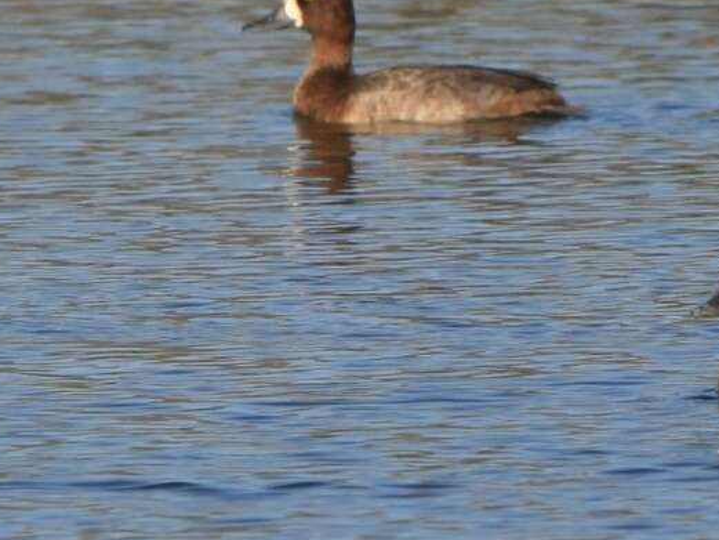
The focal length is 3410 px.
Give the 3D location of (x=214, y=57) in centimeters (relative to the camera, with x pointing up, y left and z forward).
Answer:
(194, 132, 3104)

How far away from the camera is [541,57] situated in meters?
30.6

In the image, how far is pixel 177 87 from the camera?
28830 mm

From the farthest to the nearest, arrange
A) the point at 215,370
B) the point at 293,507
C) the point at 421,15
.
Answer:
1. the point at 421,15
2. the point at 215,370
3. the point at 293,507

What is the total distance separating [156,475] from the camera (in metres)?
14.7

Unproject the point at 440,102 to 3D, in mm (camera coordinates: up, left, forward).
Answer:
(1367, -666, 27859)

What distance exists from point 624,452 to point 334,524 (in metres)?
1.73

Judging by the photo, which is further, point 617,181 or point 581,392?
point 617,181

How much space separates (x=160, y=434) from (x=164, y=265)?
4923 mm

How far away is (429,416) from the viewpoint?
15.8 m

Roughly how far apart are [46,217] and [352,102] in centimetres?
628

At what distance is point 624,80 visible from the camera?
28.8 meters

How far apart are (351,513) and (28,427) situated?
2376mm

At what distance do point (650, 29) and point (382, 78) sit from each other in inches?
167

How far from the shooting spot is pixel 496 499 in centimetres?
1419

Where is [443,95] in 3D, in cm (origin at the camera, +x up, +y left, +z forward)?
(142, -69, 2780)

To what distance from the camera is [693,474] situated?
14.5 metres

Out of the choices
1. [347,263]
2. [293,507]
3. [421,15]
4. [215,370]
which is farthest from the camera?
[421,15]

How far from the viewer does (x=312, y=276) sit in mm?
20004

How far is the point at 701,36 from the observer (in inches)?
1222

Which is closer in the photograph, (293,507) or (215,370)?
(293,507)

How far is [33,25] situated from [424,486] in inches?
732

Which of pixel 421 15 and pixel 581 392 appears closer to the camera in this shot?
pixel 581 392
